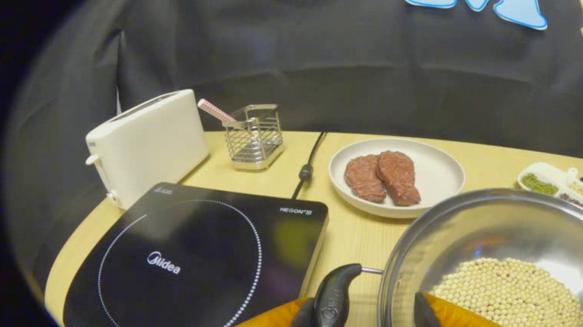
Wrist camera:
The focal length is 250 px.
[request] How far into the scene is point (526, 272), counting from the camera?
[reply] 13.9 centimetres
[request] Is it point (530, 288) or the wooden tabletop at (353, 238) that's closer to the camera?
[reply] point (530, 288)
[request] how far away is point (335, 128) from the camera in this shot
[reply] 61.1 centimetres
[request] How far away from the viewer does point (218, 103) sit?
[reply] 68.9 centimetres
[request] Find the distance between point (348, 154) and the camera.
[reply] 43.2 centimetres
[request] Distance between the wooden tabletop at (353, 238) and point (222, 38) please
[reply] 64.1 centimetres
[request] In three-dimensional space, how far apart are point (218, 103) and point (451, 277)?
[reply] 71.8 centimetres
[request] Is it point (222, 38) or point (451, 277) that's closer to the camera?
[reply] point (451, 277)
